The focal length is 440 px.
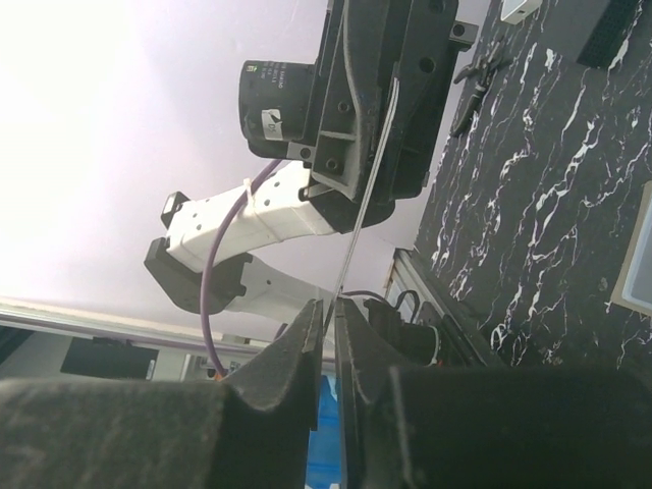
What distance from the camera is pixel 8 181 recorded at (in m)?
0.843

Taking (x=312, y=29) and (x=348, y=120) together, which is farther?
(x=312, y=29)

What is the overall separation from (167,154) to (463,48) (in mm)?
717

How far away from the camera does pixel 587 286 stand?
0.404m

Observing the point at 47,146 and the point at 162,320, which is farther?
the point at 162,320

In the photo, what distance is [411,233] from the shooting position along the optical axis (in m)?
0.935

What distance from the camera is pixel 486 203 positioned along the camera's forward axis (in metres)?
0.628

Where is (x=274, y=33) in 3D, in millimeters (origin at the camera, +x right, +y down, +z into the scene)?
(-91, -374, 784)

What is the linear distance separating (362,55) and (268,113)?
0.116 metres

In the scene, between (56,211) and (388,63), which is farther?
(56,211)

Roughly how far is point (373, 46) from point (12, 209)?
2.979 feet

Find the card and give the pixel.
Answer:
(371, 183)

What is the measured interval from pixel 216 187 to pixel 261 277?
0.379 meters

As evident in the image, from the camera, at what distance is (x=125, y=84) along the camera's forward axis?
798 millimetres

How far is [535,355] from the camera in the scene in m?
0.457

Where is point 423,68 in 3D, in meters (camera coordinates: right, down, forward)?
(0.046, -0.083, 0.209)

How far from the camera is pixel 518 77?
608 mm

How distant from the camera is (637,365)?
33.7 cm
